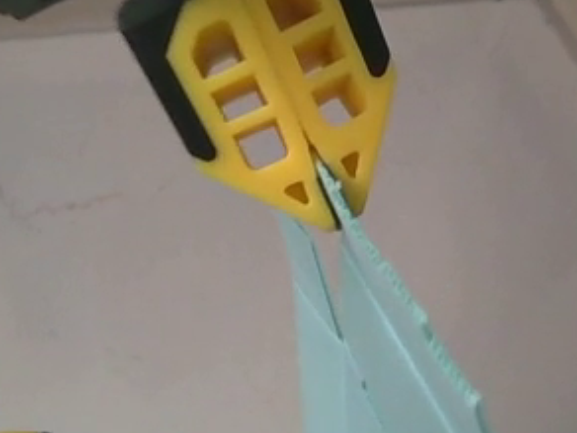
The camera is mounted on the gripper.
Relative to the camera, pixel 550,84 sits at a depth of 0.758 m.
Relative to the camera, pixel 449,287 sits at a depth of 0.605 m.
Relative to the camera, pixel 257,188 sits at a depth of 0.179 m.
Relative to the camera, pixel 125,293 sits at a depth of 0.574 m.
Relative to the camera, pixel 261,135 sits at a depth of 0.200 m.
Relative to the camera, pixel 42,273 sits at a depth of 0.578 m.
